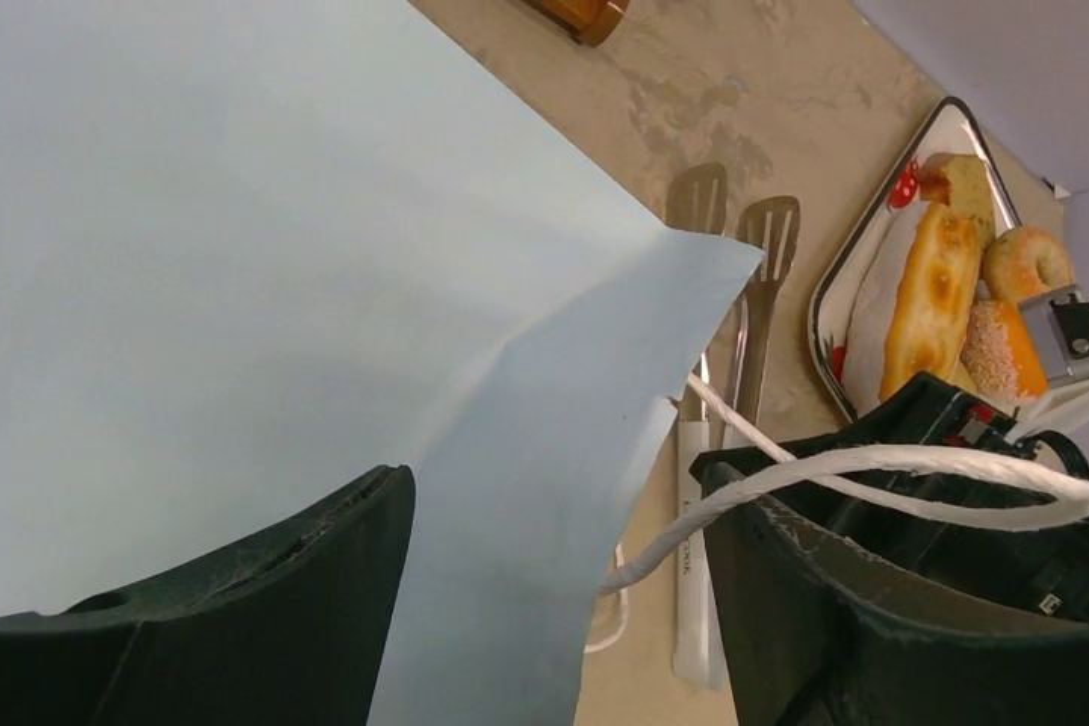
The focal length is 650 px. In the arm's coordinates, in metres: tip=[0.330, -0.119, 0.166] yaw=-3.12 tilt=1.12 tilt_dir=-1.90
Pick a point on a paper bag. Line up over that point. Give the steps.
Paper bag: at (288, 283)
Going straight down, the gripper lands at: (358, 474)
Offset right in the picture ~ -0.033 m
Offset up in the picture ~ 0.075 m
Picture right, in the arm's axes = (cos(yaw), sin(yaw)) = (cos(-3.12), sin(-3.12)) = (-1.000, -0.022)
Picture up, in the arm's axes = (-sin(yaw), cos(yaw)) = (0.022, -1.000)
Move = offset right * picture right + offset up * picture up = -0.033 * (-1.000, -0.022) + 0.075 * (0.022, -1.000) = (0.035, -0.074) m
New position = tip + move = (0.330, -0.119) + (0.035, -0.074) = (0.365, -0.193) m
Length of the move = sqrt(0.035**2 + (-0.074)**2) = 0.082 m
Lined up to begin with (within 0.02 m)? 0.082 >= 0.02, so no
